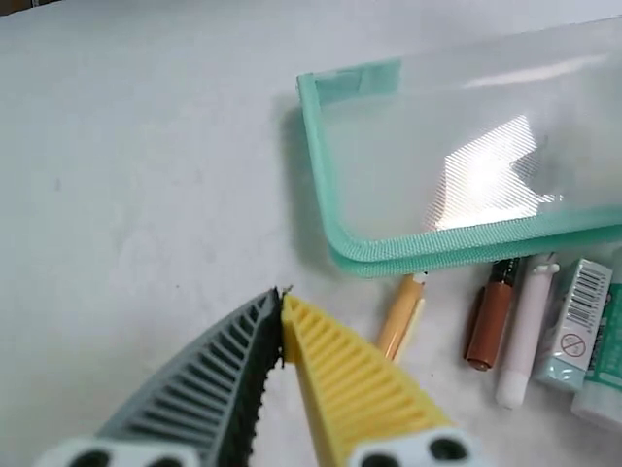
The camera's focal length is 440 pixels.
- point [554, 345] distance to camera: 193 mm
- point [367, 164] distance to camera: 263 mm
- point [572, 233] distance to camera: 197 mm
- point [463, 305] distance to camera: 219 mm
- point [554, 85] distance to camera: 280 mm
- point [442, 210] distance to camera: 245 mm
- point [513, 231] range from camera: 193 mm
